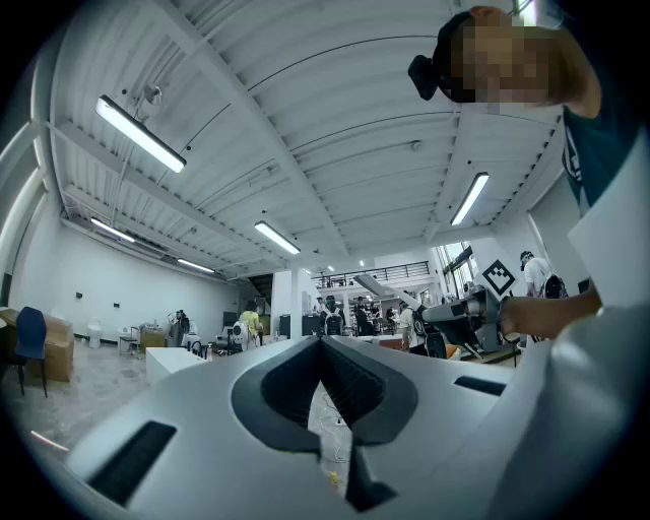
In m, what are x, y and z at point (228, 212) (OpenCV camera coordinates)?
(-1.652, -0.805, 2.349)

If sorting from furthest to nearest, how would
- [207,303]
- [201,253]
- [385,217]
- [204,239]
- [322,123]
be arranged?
1. [207,303]
2. [201,253]
3. [204,239]
4. [385,217]
5. [322,123]

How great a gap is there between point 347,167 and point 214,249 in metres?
3.869

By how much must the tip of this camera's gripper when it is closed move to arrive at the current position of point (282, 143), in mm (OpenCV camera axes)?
(-422, -1236, 1213)

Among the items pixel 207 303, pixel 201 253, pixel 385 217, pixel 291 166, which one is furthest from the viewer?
pixel 207 303

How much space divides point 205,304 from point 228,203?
166.99 inches

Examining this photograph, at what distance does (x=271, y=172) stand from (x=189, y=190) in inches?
53.74

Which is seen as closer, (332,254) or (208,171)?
(208,171)

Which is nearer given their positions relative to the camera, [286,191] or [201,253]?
[286,191]

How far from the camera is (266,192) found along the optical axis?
6.622ft

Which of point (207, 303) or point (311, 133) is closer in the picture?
point (311, 133)

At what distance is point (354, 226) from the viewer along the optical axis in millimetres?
3034

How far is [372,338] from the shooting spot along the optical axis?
301.0cm

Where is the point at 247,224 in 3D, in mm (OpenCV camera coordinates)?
(-1470, -662, 2750)

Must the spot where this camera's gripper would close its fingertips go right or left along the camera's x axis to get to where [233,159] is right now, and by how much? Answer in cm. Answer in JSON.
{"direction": "left", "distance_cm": 106.6}

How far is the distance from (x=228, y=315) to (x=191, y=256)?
2.563 m

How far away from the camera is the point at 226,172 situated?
1.598 meters

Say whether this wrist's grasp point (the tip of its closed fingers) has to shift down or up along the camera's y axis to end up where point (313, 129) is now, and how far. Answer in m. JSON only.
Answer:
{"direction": "up", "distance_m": 1.337}

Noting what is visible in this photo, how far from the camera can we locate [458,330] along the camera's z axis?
0.737 ft

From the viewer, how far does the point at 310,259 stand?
4300 millimetres

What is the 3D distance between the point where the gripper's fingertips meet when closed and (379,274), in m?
7.312

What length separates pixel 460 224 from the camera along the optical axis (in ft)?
9.679

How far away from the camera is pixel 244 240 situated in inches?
125.25

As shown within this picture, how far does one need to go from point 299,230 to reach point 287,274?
237.0 centimetres

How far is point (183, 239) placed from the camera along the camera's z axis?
2986 millimetres

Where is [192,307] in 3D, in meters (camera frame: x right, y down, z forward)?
(-4.333, 1.600, 4.040)

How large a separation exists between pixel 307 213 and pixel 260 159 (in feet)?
3.904
